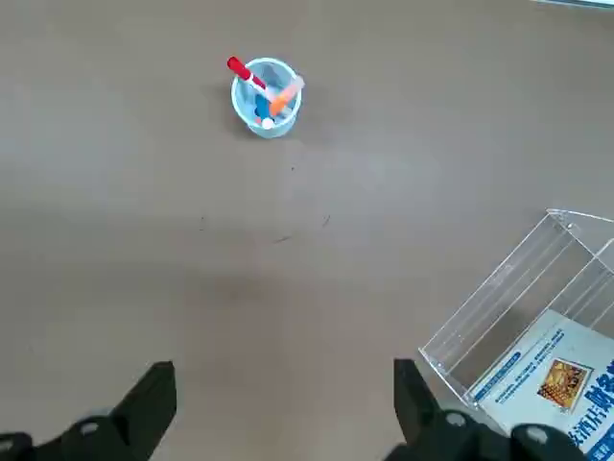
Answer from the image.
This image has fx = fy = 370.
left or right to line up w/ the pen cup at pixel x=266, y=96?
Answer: Left
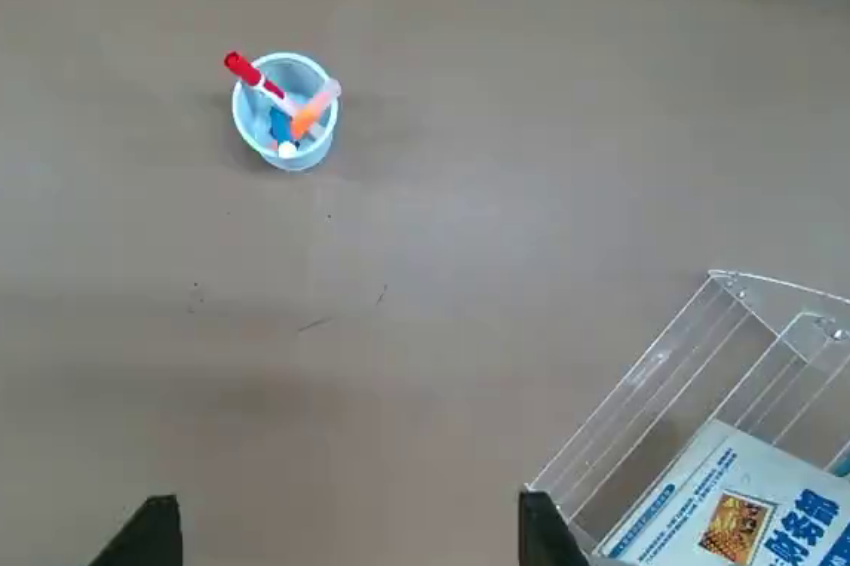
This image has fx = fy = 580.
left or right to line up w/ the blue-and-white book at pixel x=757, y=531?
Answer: Right
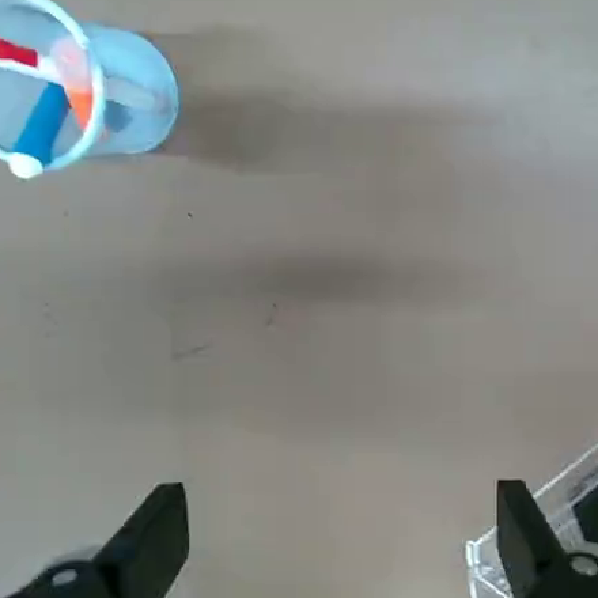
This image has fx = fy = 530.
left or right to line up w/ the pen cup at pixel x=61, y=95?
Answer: Left
